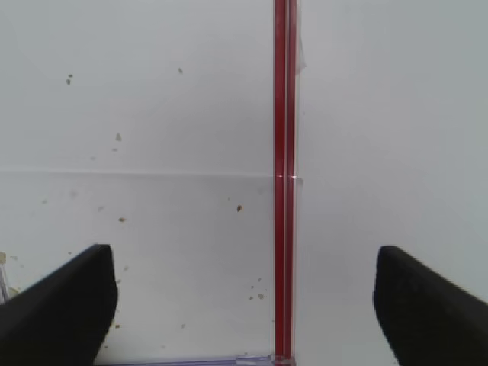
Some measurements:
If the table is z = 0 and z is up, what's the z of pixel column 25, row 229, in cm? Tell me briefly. It's 0.0 cm up.
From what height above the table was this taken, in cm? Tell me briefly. It's 18.9 cm up.
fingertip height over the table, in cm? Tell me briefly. I'd estimate 8.6 cm.
